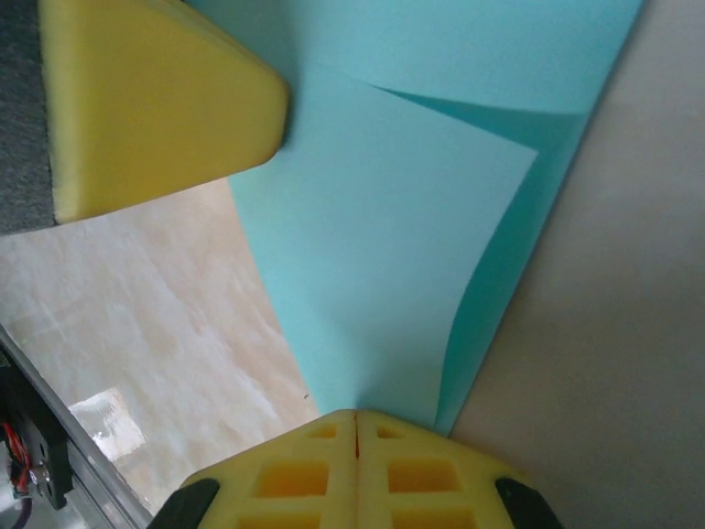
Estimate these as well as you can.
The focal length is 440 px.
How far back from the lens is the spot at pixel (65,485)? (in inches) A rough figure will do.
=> 11
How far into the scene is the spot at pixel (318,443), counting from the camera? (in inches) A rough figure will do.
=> 3
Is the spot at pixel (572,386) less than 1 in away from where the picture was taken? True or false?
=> false
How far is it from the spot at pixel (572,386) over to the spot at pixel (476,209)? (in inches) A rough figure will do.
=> 1
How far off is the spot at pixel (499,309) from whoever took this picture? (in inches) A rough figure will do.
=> 3
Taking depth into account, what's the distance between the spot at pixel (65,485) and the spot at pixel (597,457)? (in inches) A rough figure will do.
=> 13
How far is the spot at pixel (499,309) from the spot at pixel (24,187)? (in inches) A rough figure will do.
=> 3
